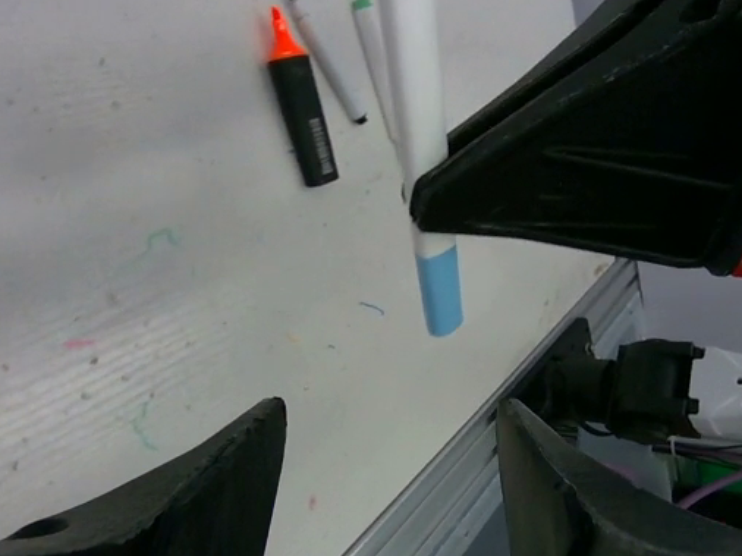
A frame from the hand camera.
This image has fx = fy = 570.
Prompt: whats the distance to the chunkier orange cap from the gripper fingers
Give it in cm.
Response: 25.3 centimetres

